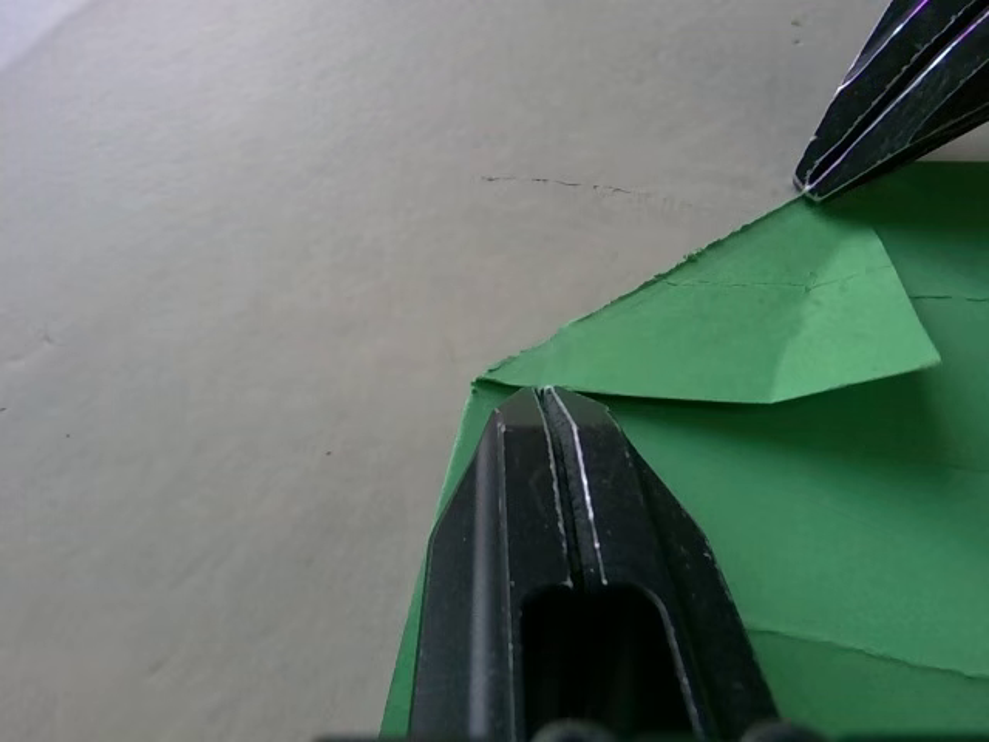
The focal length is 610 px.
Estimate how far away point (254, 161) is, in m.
0.153
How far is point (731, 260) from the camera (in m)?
0.123
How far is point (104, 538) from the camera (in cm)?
10.3
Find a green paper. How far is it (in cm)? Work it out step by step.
Location: (795, 308)
Edges: (491, 369), (897, 276)
Size in the image = sqrt((897 - 491)**2 + (369 - 276)**2) = 417 px
Physical size ~ 7.8 cm
Depth = focal length * physical size / size in the image = 610 * 7.8 / 417 = 11.4 cm
